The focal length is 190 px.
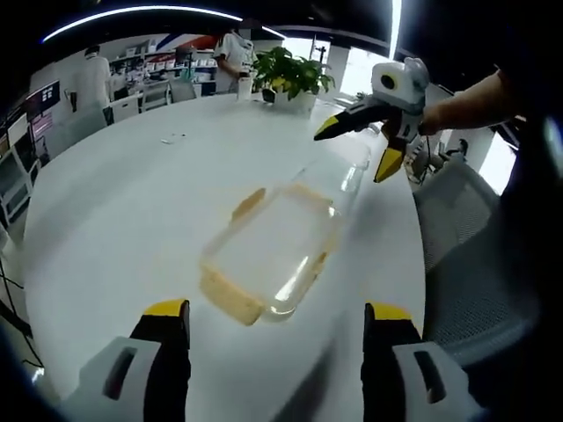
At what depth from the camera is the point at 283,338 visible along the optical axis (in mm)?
137

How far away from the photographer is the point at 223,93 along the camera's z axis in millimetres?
1348

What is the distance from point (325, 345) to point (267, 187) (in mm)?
233

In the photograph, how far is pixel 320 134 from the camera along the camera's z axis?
10.05 inches

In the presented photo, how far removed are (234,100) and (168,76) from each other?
13.313 feet

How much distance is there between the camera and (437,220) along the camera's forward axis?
0.956ft

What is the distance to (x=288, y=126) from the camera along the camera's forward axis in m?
0.581

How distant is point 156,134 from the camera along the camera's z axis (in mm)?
426

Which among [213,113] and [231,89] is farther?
[231,89]

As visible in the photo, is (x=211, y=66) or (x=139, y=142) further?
(x=211, y=66)

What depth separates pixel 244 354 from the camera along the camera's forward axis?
12.1 centimetres

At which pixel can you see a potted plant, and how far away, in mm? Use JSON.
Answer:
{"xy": [295, 76], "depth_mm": 642}

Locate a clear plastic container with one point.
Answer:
(268,251)

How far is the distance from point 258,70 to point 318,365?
101.0cm

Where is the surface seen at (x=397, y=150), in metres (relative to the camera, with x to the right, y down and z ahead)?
(0.143, -0.081, 0.183)

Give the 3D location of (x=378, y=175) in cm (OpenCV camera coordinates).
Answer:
(11.8, -5.0, 19.5)

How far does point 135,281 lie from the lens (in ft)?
0.467

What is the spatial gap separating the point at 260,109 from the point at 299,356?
2.873 feet

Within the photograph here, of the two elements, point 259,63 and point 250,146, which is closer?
point 250,146

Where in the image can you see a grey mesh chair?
(466, 237)

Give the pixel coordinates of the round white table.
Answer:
[114, 202]
